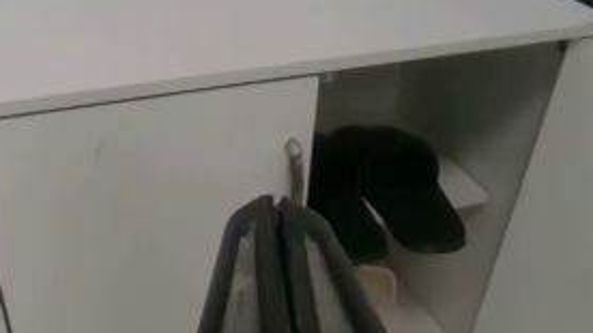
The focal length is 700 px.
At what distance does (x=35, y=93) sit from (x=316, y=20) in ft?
0.768

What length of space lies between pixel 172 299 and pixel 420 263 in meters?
0.447

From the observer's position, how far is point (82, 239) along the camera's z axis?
1.593 feet

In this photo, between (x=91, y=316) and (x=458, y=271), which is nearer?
(x=91, y=316)

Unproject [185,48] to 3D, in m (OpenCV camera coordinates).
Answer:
(-0.078, -0.081, 0.494)

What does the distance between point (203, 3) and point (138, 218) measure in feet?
0.621

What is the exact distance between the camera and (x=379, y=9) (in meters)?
0.590

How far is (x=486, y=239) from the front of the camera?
789mm

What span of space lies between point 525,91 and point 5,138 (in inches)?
19.13

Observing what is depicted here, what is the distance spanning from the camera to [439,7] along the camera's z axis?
602 millimetres

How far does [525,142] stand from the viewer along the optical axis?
71.1cm

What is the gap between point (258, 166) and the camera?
0.529 m

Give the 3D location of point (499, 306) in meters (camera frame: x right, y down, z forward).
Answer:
(0.218, 0.153, 0.771)

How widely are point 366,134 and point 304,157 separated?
0.867 ft

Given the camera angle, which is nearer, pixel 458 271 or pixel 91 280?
pixel 91 280

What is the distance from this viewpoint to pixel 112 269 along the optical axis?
1.679 feet

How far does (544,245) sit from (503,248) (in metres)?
0.044

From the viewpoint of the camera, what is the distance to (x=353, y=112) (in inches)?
35.96

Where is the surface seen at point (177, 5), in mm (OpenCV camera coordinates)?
(-97, -127, 570)

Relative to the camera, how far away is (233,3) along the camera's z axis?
0.584m
